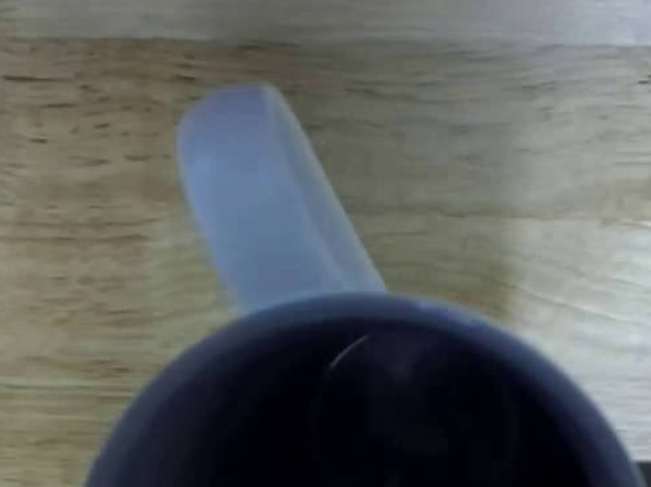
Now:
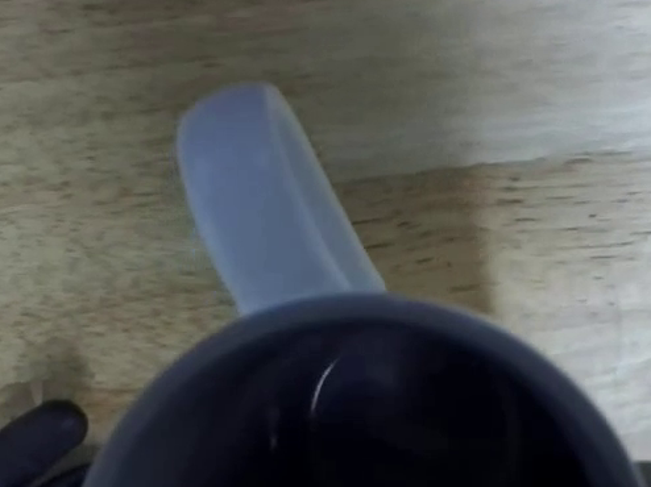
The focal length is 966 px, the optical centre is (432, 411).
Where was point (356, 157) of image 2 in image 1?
[43, 16]
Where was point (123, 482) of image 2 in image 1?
moved
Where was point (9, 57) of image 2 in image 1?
out of view
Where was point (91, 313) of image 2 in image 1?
out of view
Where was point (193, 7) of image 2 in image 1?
out of view
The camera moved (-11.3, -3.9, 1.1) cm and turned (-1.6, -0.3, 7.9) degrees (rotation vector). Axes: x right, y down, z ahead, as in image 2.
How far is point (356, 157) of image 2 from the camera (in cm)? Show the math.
In image 1: (43, 16)
Lens distortion: small
Without the rotation = (43, 16) rotated by (1.6, 0.3, -7.9) degrees = (-8, 43)
Disparity in x = -8 - 356 = -364 px
Pixels from centre = -8 - 432 = -440 px
Depth = (focal length * move right - pixels from centre * move ahead) / disparity = (966 * (-11.3) - (-440) * 1.1) / (-364) = (-10915.8 - (-484)) / (-364) = -10431.8 / (-364) = 28.7 cm
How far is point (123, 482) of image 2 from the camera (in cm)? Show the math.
In image 1: it moved, so can't triangulate
Depth ≈ 14.6 cm
